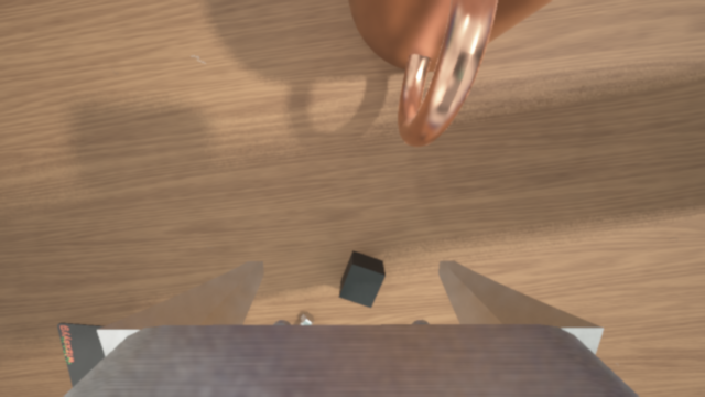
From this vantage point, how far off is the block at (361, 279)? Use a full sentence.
The estimated depth of the block at (361, 279) from the camera is 15.0 centimeters.
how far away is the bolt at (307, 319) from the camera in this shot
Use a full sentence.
The estimated depth of the bolt at (307, 319) from the camera is 17.0 centimeters.
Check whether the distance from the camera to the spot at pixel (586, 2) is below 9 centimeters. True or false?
False.
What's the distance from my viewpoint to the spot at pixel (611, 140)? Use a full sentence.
From the viewpoint of this photo, the spot at pixel (611, 140) is 14.4 centimeters away.
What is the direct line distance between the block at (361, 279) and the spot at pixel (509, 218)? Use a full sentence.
The estimated distance from the spot at pixel (509, 218) to the block at (361, 279) is 9.6 centimeters.
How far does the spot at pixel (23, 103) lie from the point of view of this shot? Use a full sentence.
From the viewpoint of this photo, the spot at pixel (23, 103) is 14.6 centimeters away.
